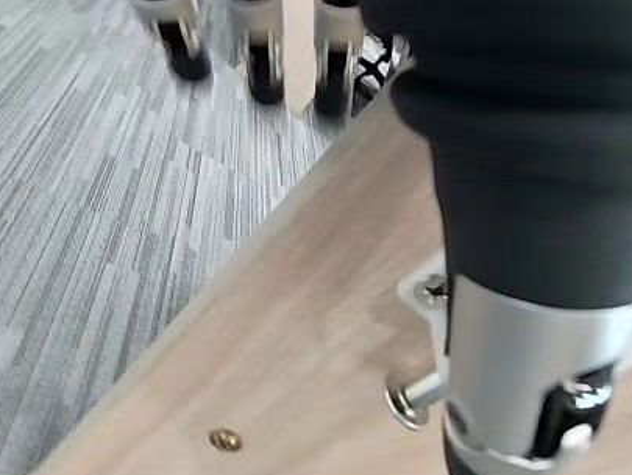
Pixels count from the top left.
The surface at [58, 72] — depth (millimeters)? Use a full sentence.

Measured from the camera, the surface at [58, 72] is 1351 mm away.

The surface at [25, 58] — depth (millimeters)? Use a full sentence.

Measured from the camera, the surface at [25, 58] is 1299 mm away.

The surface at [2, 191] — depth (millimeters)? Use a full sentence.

Measured from the camera, the surface at [2, 191] is 980 mm away.

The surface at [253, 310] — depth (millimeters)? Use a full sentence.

Measured from the camera, the surface at [253, 310] is 118 mm away.

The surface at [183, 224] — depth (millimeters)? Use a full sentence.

Measured from the camera, the surface at [183, 224] is 1294 mm away.

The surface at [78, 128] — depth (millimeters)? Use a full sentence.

Measured from the camera, the surface at [78, 128] is 1260 mm away.

